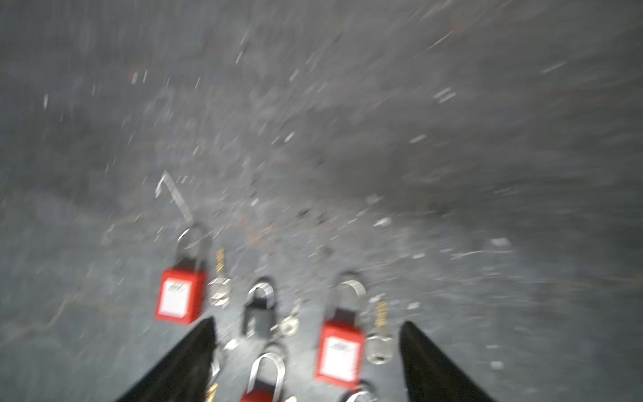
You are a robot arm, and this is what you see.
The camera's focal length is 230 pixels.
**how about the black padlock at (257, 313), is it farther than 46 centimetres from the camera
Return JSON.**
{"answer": false}

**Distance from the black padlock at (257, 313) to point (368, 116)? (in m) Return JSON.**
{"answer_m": 0.227}

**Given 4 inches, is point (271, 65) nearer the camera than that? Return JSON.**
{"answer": false}

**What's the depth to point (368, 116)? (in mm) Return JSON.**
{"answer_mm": 254}

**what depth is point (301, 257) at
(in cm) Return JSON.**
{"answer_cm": 23.9}

